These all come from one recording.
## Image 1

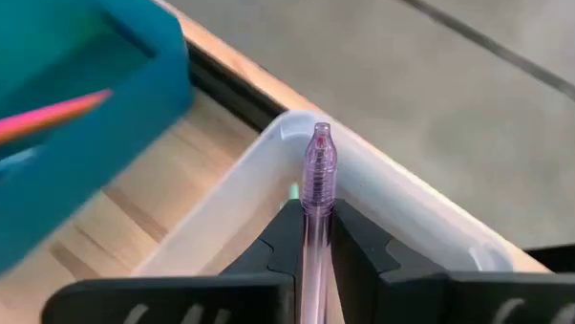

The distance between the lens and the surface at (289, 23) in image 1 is 1061 millimetres.
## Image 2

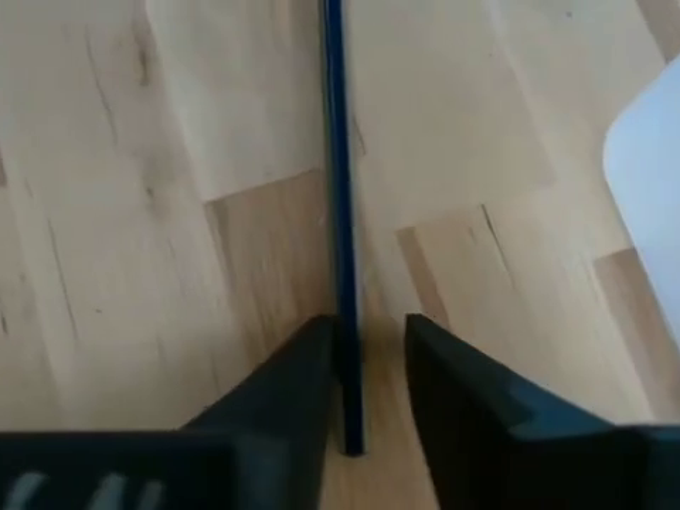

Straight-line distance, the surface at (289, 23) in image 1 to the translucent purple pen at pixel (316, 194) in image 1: 1082 millimetres.
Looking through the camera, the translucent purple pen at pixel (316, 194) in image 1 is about 95 millimetres away.
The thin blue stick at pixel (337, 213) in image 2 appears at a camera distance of 110 millimetres.
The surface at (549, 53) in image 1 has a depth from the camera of 1072 millimetres.
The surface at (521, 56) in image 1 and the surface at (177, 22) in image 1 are 1289 millimetres apart.
